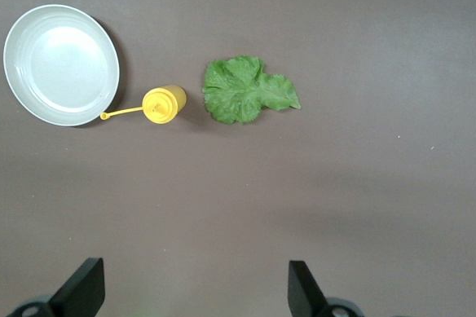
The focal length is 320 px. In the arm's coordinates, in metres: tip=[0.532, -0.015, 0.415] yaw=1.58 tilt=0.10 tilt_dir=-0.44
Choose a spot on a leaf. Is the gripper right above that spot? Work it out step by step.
Leaf: at (238, 90)
Where the gripper would land: (221, 138)
Error right in the picture ≈ 0.031 m
Error up in the picture ≈ 0.087 m
Picture right, in the arm's axes = (cos(yaw), sin(yaw)) = (cos(1.58), sin(1.58)) = (-0.009, 1.000)
Picture up, in the arm's axes = (-sin(yaw), cos(yaw)) = (-1.000, -0.009)
Move = error right × picture right + error up × picture up = 0.031 × (-0.009, 1.000) + 0.087 × (-1.000, -0.009) = (-0.087, 0.030) m
New position = tip + move = (0.532, -0.015) + (-0.087, 0.030) = (0.445, 0.015) m
Distance to move = √((-0.087)² + 0.030²) = 0.092 m
Lined up (within 0.02 m)? 0.092 ≥ 0.02, so no
